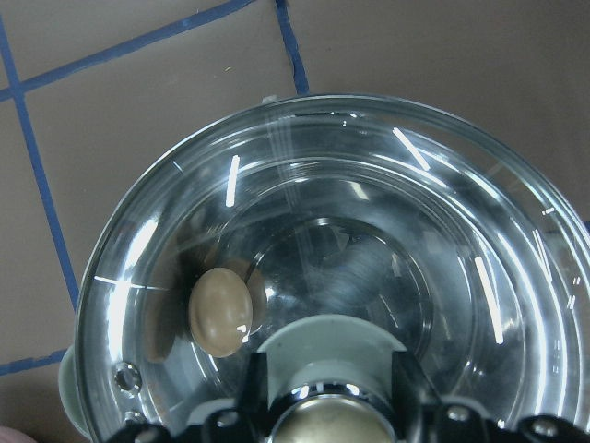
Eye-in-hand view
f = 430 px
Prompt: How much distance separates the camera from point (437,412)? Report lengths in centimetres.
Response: 11.3 cm

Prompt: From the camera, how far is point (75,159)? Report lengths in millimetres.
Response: 371 mm

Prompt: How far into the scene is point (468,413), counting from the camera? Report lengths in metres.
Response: 0.109 m

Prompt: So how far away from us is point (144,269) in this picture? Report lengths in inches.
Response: 8.7 in

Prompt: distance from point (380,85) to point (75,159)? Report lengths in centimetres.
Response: 26.4 cm

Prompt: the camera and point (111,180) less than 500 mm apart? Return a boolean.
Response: True

